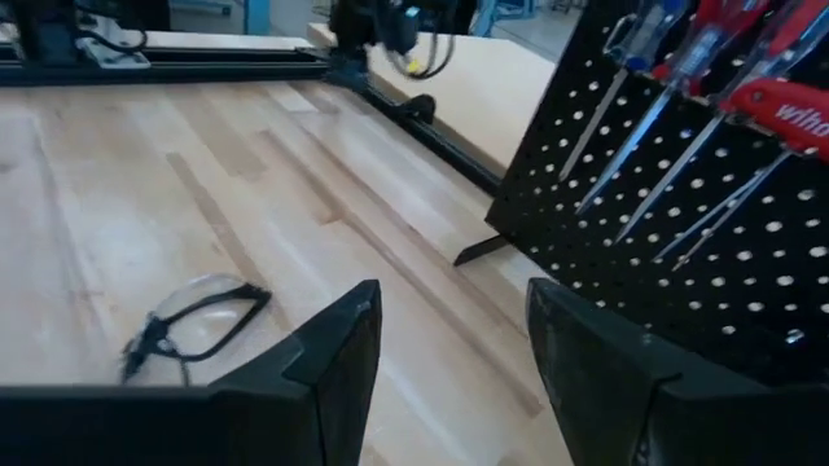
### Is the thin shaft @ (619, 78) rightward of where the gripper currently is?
yes

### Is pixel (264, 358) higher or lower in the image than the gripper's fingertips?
lower

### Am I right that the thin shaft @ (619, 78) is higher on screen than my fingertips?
yes

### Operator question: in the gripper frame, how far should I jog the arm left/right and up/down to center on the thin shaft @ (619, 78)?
right by 14.1 centimetres and up by 5.3 centimetres

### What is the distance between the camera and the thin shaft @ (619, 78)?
30.9 centimetres

